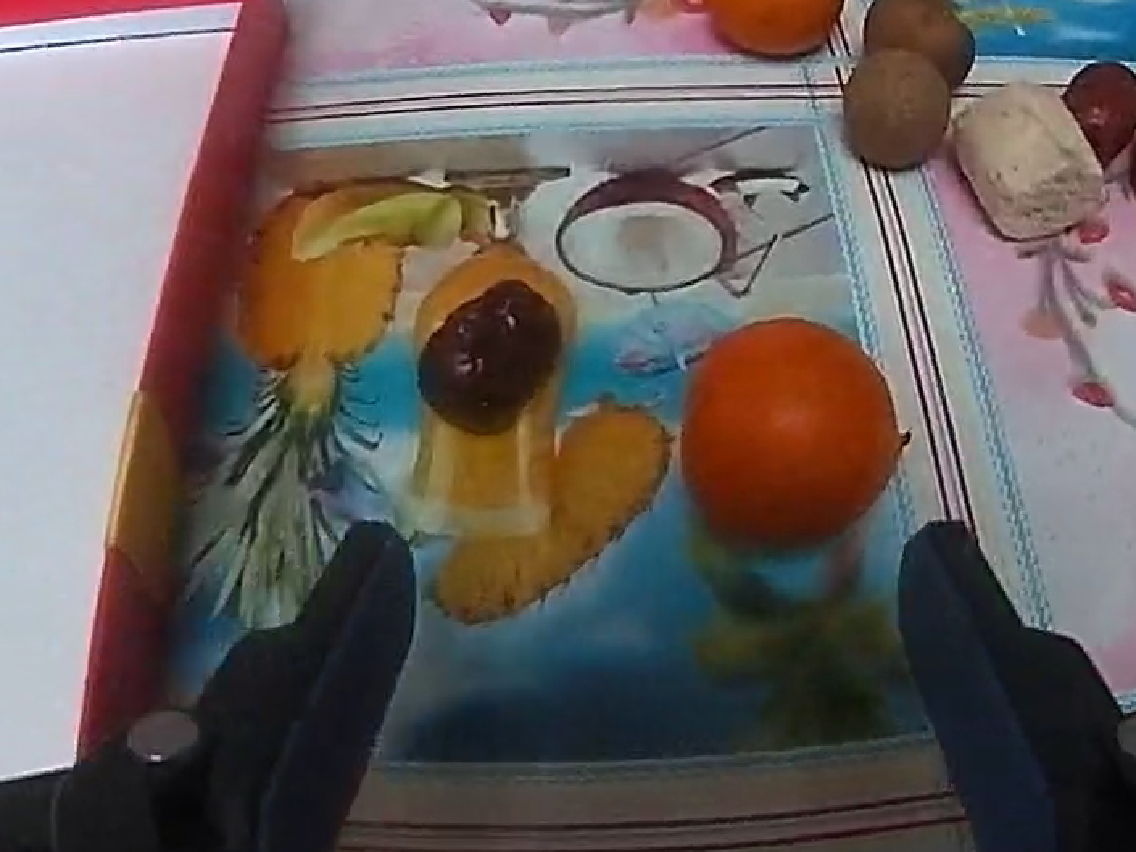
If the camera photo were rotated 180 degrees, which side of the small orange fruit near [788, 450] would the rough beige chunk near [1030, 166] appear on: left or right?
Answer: left
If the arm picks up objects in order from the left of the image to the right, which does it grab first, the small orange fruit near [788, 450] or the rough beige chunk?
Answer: the small orange fruit
